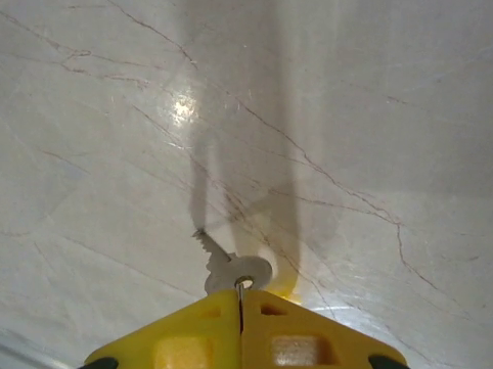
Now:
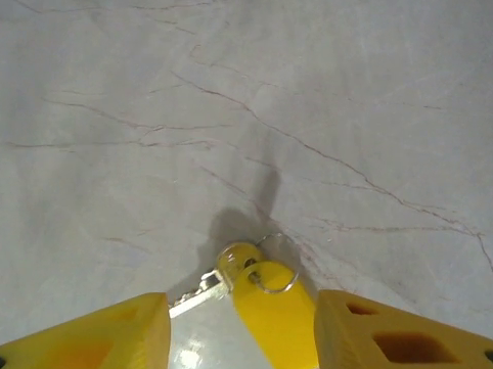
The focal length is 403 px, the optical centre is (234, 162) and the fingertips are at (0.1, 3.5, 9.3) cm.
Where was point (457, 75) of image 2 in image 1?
[439, 69]
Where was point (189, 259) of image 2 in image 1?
[125, 185]
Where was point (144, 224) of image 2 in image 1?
[79, 147]
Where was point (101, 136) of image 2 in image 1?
[19, 48]
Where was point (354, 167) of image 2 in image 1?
[295, 141]
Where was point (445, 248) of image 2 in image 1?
[364, 227]
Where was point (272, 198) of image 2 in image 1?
[207, 152]
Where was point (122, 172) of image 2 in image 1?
[48, 92]
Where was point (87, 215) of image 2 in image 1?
[20, 126]
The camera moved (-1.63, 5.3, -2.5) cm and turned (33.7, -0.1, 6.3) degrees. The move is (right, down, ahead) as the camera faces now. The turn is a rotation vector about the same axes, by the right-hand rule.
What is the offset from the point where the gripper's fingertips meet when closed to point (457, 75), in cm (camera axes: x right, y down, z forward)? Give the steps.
Same point in image 1: (439, 69)
Lens distortion: small
Corrected for the turn = (439, 69) rotated by (-33.7, 0.1, -6.3) degrees = (447, 290)
Parallax in y = 290 - 75 = 215 px
Pixels from centre = 290 - 162 = 128 px
Depth = (focal length * move down - pixels from centre * move ahead) / parallax = (403 * 5.3 - 128 * (-2.5)) / 215 = (2135.9 - (-320)) / 215 = 2455.9 / 215 = 11.4 cm
Right of the camera = (x - centre x) * depth / focal length = (457 - 234) * 11.4 / 403 = 6.3 cm
Down from the camera = (y - centre y) * depth / focal length = (75 - 162) * 11.4 / 403 = -2.5 cm
From the fingertips = (right, down, depth) - fingertips = (6.3, -2.5, 11.4) - (0.1, 3.5, 9.3) = (6.2, -6.0, 2.1) cm
Would the fingertips close on that exact spot? no
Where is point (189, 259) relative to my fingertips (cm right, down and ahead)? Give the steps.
Same point in image 1: (125, 185)
Lens distortion: small
Corrected for the turn = (125, 185) rotated by (-33.7, 0.1, -6.3) degrees = (117, 482)
Parallax in y = 482 - 259 = 223 px
Pixels from centre = 482 - 162 = 320 px
Depth = (focal length * move down - pixels from centre * move ahead) / parallax = (403 * 5.3 - 320 * (-2.5)) / 223 = (2135.9 - (-800)) / 223 = 2935.9 / 223 = 13.2 cm
Right of the camera = (x - centre x) * depth / focal length = (189 - 234) * 13.2 / 403 = -1.5 cm
Down from the camera = (y - centre y) * depth / focal length = (259 - 162) * 13.2 / 403 = 3.2 cm
From the fingertips = (right, down, depth) - fingertips = (-1.5, 3.2, 13.2) - (0.1, 3.5, 9.3) = (-1.6, -0.3, 3.9) cm
Would the fingertips close on that exact spot? no
